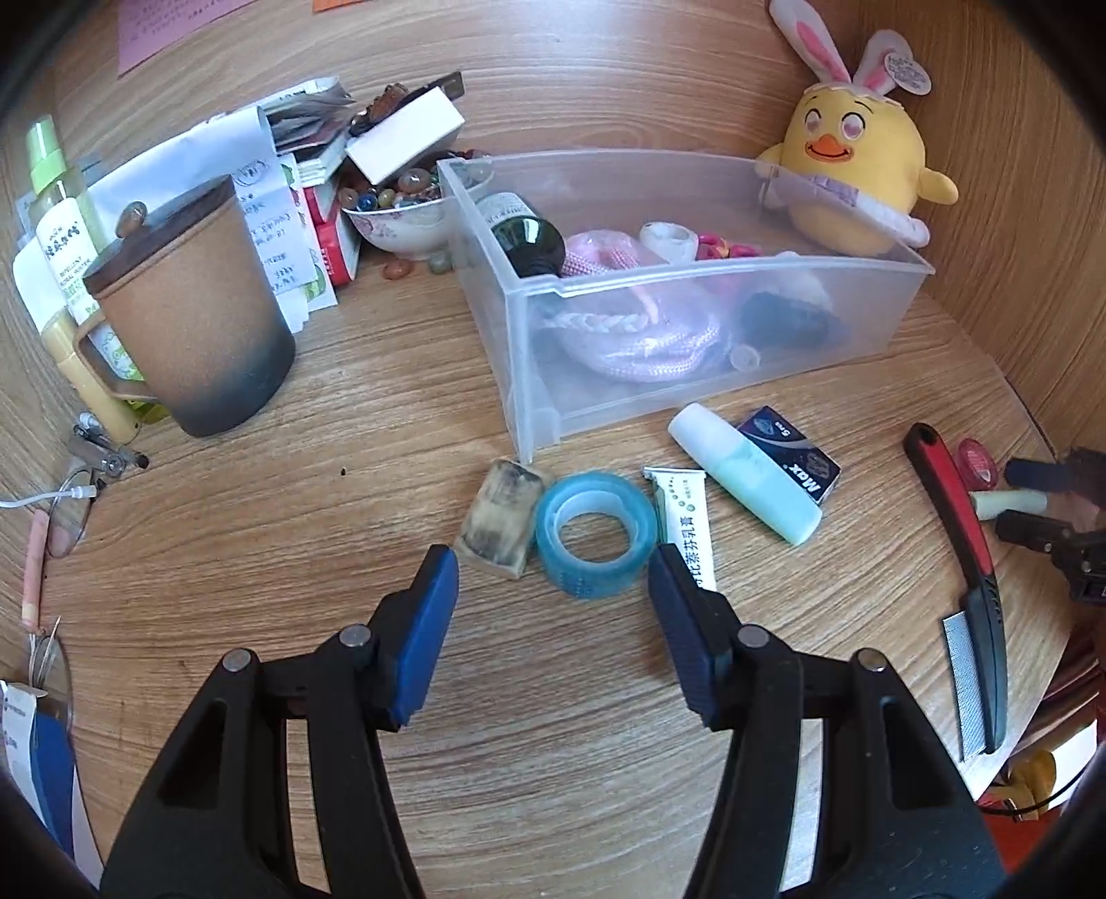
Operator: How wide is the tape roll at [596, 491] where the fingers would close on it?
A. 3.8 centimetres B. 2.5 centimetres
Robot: A
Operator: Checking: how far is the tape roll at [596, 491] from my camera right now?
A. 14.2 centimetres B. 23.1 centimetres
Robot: A
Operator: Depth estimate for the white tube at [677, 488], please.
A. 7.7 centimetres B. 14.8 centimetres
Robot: B
